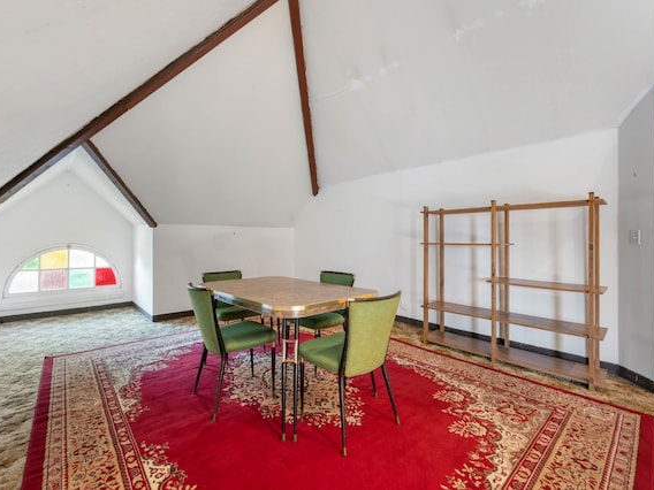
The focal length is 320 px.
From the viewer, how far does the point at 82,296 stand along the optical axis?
5.36 m

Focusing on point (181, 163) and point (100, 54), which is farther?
point (181, 163)

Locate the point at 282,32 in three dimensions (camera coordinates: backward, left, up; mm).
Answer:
(-3548, 505, 2395)

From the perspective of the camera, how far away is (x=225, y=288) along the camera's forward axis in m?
2.70

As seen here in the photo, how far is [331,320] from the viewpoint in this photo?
2985mm

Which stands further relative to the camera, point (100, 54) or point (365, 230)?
point (365, 230)

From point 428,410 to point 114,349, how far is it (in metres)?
3.39

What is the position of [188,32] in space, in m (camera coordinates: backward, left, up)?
(-2.45, 1.10, 1.67)

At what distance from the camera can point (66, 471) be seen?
162cm

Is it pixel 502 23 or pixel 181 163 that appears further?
pixel 181 163

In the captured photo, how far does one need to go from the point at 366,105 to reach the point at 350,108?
0.80ft

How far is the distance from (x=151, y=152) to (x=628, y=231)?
16.3ft

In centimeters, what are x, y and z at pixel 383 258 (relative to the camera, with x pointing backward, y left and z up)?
(-490, -87, -20)

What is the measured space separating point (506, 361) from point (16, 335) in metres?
5.98

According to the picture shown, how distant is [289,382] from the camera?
2633 millimetres

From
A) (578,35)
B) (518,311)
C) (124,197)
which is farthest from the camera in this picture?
(124,197)

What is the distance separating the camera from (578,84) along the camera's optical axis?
9.35 feet

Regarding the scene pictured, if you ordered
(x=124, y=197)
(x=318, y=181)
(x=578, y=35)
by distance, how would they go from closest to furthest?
(x=578, y=35)
(x=124, y=197)
(x=318, y=181)

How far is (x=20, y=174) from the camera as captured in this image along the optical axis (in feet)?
10.2

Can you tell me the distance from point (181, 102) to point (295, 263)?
3.75m

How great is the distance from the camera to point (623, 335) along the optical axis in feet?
9.66

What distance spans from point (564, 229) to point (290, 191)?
3.89 m

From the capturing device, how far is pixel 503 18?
2.64 meters
